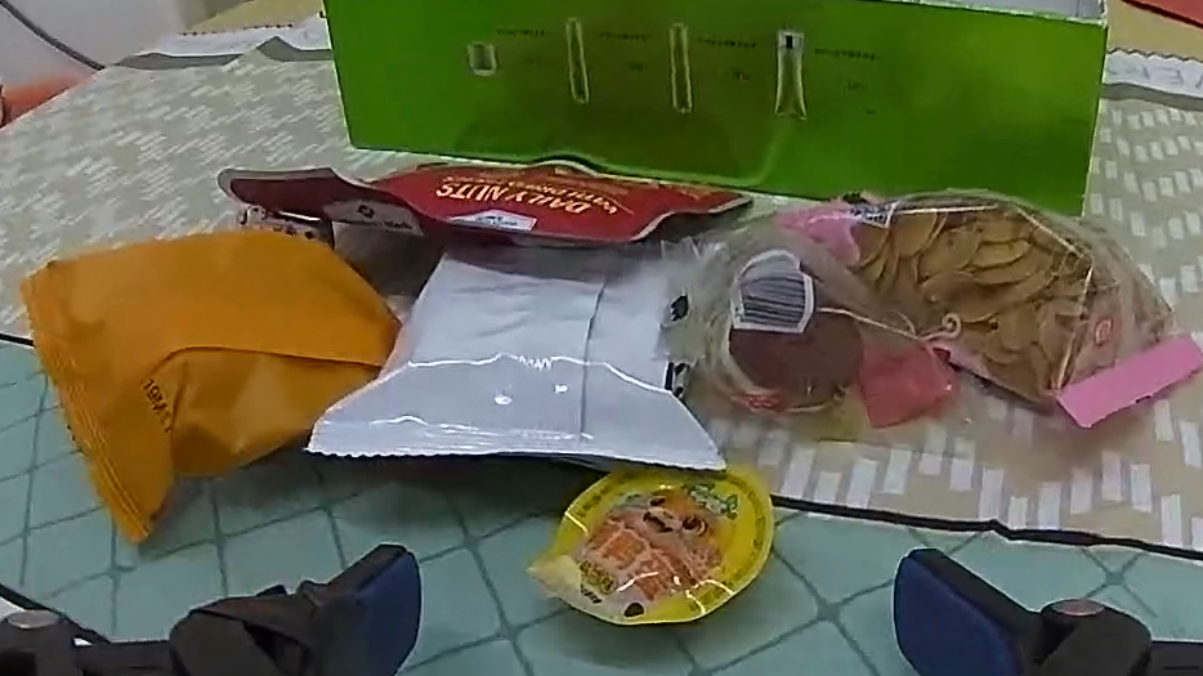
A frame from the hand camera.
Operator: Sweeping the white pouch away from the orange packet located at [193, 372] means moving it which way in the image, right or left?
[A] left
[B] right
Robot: [B]
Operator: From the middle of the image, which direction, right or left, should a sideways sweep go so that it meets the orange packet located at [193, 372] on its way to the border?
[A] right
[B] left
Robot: [B]
